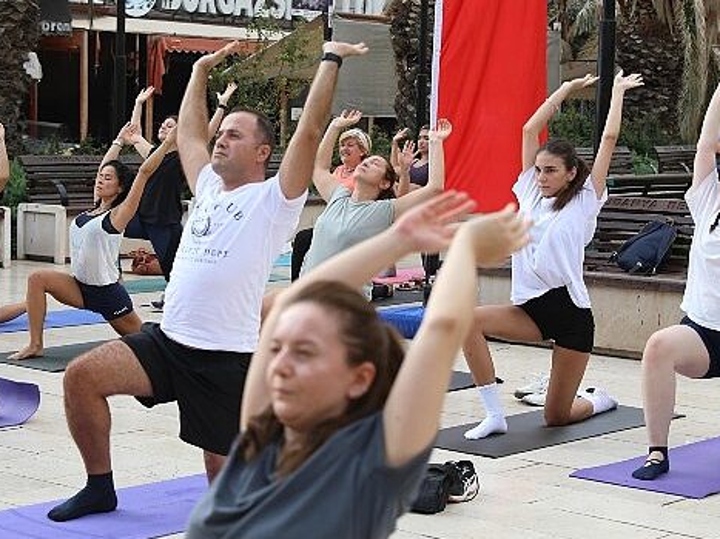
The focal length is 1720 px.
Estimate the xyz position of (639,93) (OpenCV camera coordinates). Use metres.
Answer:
(4.49, -2.84, 27.79)

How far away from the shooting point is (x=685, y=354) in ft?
26.5

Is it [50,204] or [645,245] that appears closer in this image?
[645,245]

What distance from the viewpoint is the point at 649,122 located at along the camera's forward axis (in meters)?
27.8

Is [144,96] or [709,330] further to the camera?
[144,96]

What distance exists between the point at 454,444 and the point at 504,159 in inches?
122

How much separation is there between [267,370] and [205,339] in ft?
9.88

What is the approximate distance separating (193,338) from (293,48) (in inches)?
735

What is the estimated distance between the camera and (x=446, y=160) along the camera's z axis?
39.2 feet

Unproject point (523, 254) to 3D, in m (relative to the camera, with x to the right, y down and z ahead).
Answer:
(0.86, -0.08, 9.10)

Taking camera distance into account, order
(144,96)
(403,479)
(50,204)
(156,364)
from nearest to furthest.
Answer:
(403,479) → (156,364) → (144,96) → (50,204)

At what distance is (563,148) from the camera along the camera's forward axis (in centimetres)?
883

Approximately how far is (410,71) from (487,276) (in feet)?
37.3

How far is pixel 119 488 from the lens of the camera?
25.1 ft

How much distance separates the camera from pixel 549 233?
8975 mm

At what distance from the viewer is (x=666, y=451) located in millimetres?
8316

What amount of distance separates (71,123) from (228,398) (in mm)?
26141

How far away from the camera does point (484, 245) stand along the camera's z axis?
10.7 ft

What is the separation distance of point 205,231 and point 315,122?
29.4 inches

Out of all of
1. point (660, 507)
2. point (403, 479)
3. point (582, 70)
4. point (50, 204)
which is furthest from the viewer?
point (582, 70)

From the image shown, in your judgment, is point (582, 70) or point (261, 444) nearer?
point (261, 444)

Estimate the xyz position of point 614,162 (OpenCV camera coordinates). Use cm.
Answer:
(356, -150, 2414)

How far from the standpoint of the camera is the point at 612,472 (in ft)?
27.3
